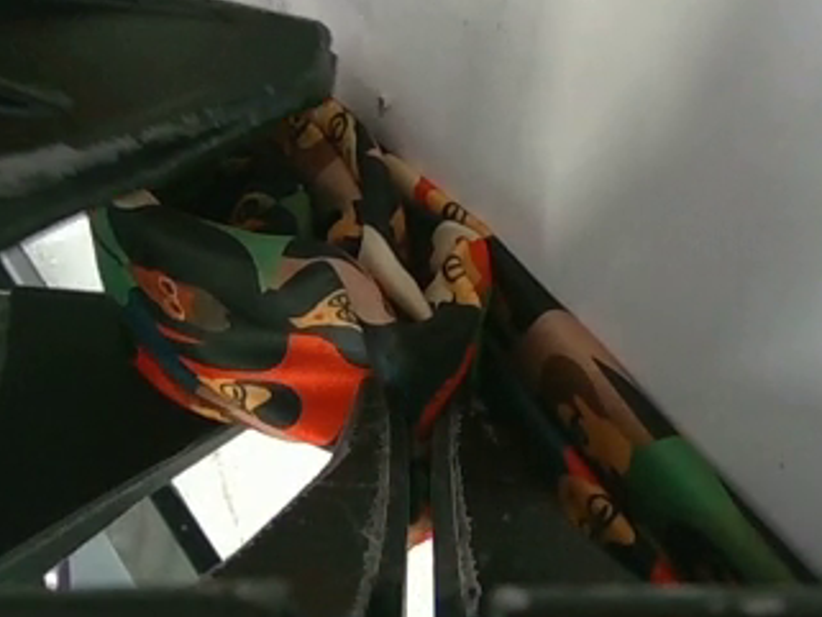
sensor-to-fabric at [300, 272] distance ... 12.8 cm
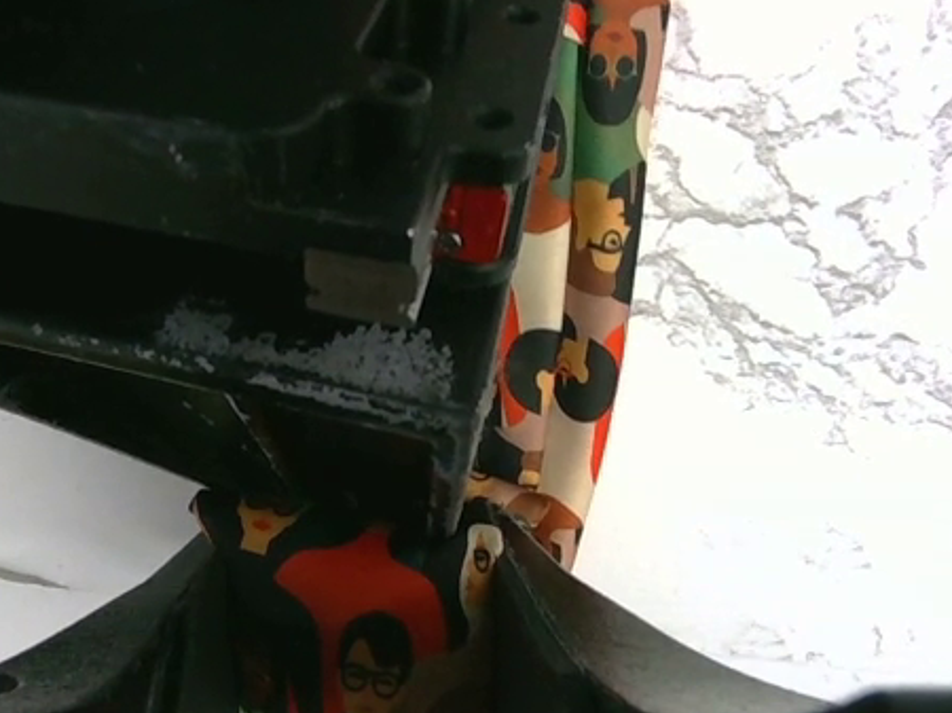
sensor-to-fabric at [364, 627] distance ... 11.2 cm
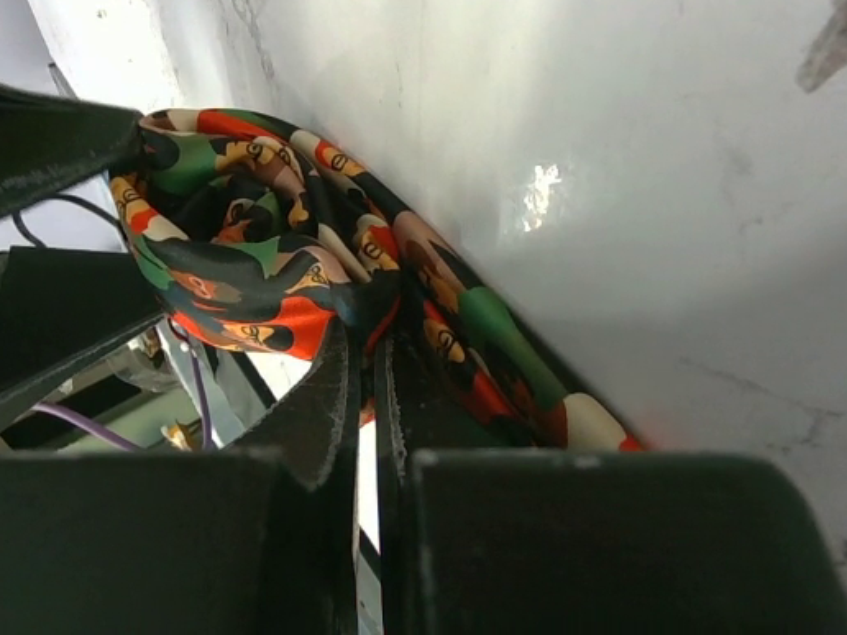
sensor-to-fabric at [261, 233] distance ... 13.7 cm
